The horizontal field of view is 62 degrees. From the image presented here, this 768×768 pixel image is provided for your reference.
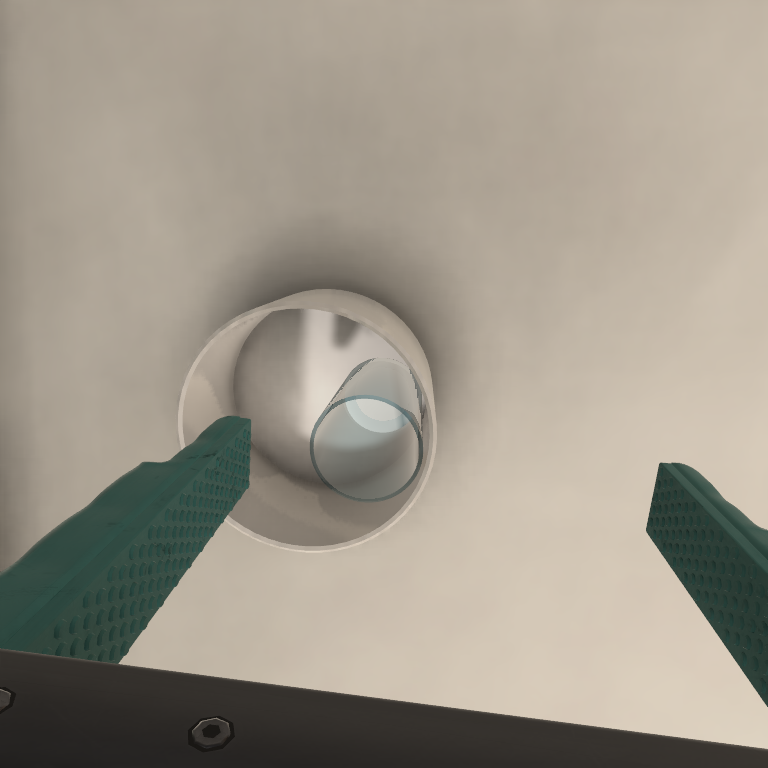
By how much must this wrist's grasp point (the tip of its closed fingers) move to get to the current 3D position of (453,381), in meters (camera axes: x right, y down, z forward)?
(0.015, -0.030, 0.121)

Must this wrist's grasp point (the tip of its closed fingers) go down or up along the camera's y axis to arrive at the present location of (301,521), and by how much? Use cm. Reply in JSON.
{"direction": "down", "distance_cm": 3.5}

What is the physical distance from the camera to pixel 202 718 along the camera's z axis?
6.8 cm

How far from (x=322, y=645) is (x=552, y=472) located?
167mm

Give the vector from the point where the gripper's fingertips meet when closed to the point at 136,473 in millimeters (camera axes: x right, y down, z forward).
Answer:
(-80, -7, -51)

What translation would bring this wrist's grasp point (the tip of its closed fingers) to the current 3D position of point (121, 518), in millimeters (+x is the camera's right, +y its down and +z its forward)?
(-74, -1, -74)

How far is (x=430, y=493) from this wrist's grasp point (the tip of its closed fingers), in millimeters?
141

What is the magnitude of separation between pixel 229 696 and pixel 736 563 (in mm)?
123

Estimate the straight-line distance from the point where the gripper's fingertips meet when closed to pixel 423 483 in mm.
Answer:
62

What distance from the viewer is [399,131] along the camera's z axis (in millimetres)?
299

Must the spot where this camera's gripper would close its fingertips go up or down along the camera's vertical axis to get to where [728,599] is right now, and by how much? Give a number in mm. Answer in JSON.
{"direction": "down", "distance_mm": 21}

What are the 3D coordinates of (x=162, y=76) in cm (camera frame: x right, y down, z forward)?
(-10.5, -14.5, 30.1)

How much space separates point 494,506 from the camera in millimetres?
342

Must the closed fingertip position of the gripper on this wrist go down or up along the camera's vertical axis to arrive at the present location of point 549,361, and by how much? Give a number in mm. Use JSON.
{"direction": "up", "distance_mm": 40}

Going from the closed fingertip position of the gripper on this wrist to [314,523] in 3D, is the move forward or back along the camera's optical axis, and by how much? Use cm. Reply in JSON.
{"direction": "forward", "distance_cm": 9.2}

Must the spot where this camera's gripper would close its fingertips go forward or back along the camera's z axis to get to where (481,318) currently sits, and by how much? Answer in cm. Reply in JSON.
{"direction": "forward", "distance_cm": 11.2}

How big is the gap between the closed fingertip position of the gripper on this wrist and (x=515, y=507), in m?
0.15

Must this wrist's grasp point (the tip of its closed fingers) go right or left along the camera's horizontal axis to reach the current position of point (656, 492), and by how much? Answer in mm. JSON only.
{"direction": "right", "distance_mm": 64}

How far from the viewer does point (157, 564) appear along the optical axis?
139 millimetres

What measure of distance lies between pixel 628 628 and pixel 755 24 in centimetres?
30.3
